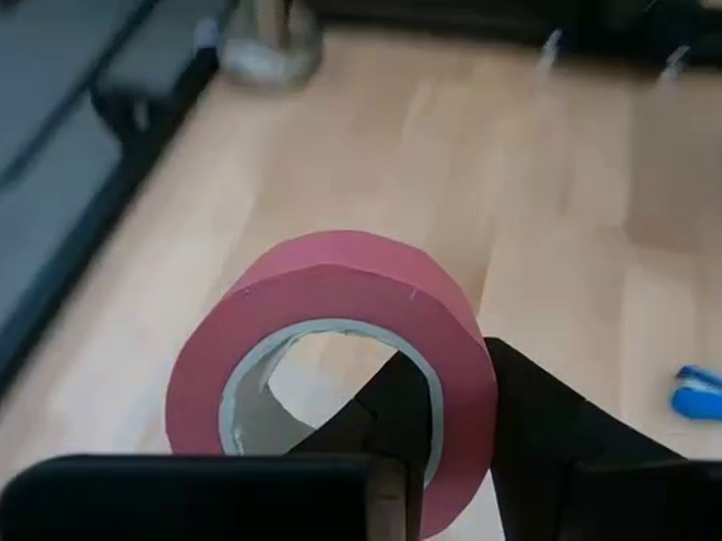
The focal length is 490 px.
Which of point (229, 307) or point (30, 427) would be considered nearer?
point (229, 307)

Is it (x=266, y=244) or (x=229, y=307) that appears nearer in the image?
(x=229, y=307)

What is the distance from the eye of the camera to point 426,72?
1.478ft

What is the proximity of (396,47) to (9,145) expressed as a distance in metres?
1.798

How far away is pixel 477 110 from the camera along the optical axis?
1.370 feet

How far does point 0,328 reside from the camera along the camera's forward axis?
0.346 metres

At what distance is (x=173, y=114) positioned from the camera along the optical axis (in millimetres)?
440

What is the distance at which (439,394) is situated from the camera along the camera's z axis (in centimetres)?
8.1

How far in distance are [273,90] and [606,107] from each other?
0.980ft

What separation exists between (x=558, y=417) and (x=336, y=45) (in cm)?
48.8

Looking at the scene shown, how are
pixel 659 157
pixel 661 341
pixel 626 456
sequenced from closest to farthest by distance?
pixel 626 456
pixel 661 341
pixel 659 157

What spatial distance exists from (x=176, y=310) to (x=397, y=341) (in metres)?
0.308

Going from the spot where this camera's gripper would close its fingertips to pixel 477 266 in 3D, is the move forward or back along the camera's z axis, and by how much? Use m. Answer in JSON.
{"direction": "forward", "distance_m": 0.232}

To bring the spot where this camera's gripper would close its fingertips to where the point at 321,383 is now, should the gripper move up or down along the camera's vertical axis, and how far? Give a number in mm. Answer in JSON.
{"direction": "down", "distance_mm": 52}

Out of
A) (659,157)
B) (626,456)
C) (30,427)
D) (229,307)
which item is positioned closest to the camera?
(626,456)

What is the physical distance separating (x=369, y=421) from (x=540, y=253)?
302 millimetres

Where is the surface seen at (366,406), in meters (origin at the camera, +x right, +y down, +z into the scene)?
(0.001, 0.020, 0.072)

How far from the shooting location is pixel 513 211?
1.181 feet

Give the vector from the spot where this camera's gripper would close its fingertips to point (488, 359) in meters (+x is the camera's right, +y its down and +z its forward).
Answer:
(0.001, -0.005, -0.028)

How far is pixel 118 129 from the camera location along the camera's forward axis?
0.460 m

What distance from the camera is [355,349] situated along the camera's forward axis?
12.62 inches

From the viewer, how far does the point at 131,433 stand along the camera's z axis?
313 mm

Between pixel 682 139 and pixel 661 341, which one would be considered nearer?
pixel 661 341

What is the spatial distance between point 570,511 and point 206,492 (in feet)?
0.142

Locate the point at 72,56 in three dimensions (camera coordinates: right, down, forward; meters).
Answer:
(-1.118, -0.836, 2.003)

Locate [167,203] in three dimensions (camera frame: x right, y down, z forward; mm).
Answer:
(-154, -54, 406)

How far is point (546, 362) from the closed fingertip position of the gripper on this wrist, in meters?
0.217
